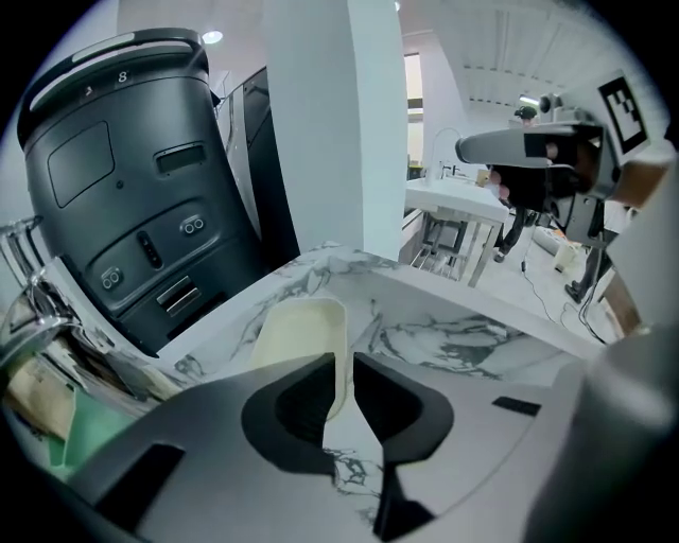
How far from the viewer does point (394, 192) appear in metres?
0.337

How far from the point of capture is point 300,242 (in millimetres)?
464

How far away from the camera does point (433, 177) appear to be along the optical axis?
2.463 feet

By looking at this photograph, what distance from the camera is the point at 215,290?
0.380 m

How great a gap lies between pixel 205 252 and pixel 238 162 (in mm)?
484

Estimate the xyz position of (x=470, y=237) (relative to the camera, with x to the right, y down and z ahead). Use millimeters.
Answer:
(1164, -320, 1199)

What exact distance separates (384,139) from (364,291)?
0.277m

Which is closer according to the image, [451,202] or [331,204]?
[331,204]

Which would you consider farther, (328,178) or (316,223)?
(316,223)

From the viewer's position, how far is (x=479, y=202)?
46.1cm

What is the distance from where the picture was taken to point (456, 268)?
1.187 meters

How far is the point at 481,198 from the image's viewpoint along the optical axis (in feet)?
1.664

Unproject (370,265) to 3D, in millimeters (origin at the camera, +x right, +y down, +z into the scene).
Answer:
(31, -7, 170)

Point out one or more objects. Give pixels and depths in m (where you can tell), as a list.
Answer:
- marble sink (456,343): 0.126 m
- soap dish (294,335)

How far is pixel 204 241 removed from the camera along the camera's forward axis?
12.89 inches

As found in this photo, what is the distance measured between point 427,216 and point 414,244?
263 millimetres

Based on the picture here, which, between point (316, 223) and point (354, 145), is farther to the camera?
point (316, 223)

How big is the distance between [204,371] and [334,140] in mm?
363
